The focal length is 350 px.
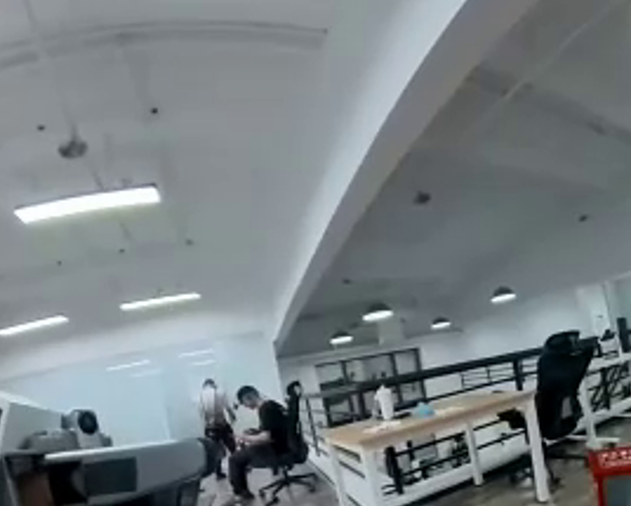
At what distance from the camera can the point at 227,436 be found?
3.618 metres

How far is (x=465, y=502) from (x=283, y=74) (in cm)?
363.1

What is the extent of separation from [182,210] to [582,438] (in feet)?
17.464

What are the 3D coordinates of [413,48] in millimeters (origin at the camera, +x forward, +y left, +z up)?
(1426, -336, 847)

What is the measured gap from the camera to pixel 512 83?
300.8 centimetres

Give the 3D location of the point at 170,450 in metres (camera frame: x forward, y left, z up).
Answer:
(0.192, 0.091, -0.106)

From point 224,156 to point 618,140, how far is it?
4554 mm

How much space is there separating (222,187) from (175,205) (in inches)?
28.32

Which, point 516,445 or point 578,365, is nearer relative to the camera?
point 578,365

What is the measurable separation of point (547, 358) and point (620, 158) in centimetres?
396.3

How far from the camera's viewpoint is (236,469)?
3.308 m

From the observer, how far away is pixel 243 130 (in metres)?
3.705

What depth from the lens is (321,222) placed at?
9.386ft

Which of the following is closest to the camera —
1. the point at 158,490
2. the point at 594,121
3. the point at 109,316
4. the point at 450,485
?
the point at 158,490

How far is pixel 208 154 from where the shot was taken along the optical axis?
157.22 inches

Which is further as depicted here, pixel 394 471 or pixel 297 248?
pixel 297 248

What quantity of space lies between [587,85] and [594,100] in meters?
0.286

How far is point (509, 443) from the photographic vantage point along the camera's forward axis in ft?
8.544

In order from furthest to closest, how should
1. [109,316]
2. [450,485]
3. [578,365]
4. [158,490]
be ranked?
[109,316], [450,485], [578,365], [158,490]

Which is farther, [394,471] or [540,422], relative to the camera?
[394,471]

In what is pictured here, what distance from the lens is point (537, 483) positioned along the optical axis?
1.557 m

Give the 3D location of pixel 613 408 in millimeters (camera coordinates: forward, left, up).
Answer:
(2808, -3325, -1593)

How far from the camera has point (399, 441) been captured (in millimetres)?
1515
